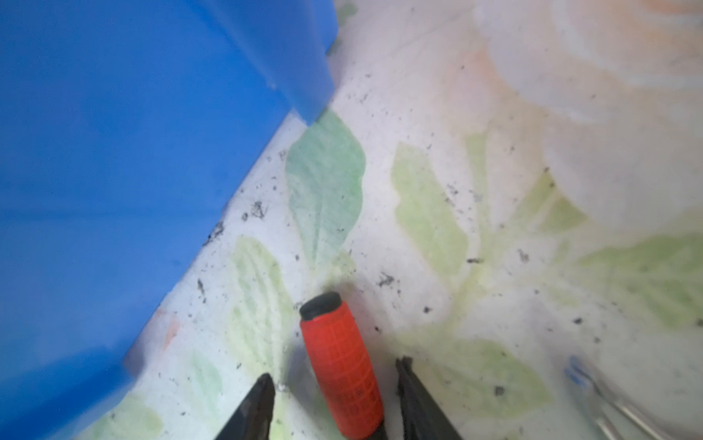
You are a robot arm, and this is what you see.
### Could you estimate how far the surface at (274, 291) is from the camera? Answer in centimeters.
Roughly 10.0 cm.

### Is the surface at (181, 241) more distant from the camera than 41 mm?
yes

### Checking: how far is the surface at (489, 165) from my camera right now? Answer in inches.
Maybe 3.6 in.

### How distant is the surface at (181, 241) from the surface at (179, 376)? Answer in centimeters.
6.0 cm

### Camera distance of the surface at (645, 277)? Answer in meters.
The surface at (645, 277) sits about 0.087 m away.

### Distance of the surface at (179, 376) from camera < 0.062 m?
no

